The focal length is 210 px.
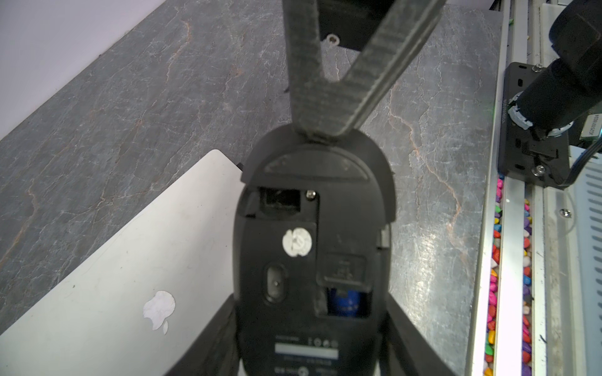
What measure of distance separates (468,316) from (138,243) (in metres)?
0.359

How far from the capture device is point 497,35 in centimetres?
36.9

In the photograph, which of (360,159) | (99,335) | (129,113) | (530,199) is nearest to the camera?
(360,159)

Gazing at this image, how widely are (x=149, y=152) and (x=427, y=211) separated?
38.7 centimetres

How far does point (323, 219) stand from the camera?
6.7cm

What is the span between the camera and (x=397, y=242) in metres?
0.236

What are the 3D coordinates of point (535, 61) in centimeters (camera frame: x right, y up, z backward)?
(37.4, 18.7, -34.0)

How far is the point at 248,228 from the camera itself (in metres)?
0.069

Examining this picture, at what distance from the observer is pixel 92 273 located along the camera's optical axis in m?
0.236

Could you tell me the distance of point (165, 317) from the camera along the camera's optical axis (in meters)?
0.215

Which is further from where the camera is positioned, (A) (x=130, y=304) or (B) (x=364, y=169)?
(A) (x=130, y=304)

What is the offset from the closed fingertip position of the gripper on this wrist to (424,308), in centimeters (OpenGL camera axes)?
(11.9, -6.4, -11.3)

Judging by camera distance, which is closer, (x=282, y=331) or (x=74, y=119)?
(x=282, y=331)

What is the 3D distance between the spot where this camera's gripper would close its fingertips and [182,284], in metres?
0.191

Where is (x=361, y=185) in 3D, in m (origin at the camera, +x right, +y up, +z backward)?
(0.018, 0.000, -0.066)

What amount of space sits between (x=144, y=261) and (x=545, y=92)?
0.493 m

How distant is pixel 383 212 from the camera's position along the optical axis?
0.066 meters

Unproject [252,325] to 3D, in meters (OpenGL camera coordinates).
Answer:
(-0.017, -0.044, -0.071)

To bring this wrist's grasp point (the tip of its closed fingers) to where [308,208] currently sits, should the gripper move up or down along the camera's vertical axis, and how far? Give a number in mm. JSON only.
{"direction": "up", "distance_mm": 43}

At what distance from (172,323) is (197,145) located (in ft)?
0.693

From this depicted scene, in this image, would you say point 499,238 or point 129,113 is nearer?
point 499,238

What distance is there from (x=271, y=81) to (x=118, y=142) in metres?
0.255

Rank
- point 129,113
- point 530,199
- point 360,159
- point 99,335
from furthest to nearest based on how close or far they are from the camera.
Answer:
point 129,113 > point 530,199 > point 99,335 > point 360,159

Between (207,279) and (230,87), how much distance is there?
0.931 feet

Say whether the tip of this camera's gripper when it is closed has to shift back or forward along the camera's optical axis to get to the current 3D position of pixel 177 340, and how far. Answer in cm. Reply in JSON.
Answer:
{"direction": "forward", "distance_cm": 11.1}

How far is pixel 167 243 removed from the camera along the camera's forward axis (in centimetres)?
24.7

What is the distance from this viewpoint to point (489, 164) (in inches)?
10.60
